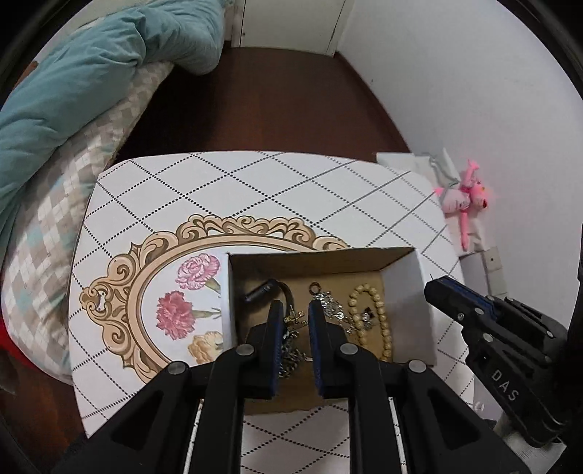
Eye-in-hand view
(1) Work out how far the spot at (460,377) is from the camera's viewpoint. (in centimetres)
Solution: 22.6 cm
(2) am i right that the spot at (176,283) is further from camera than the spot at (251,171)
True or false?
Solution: false
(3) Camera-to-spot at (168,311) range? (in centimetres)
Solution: 19.6 cm
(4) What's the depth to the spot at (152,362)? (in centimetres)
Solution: 17.2 cm
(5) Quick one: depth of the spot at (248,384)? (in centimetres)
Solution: 5.9 cm
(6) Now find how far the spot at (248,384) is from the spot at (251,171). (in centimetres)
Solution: 26.2 cm
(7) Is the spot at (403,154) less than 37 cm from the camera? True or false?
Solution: false
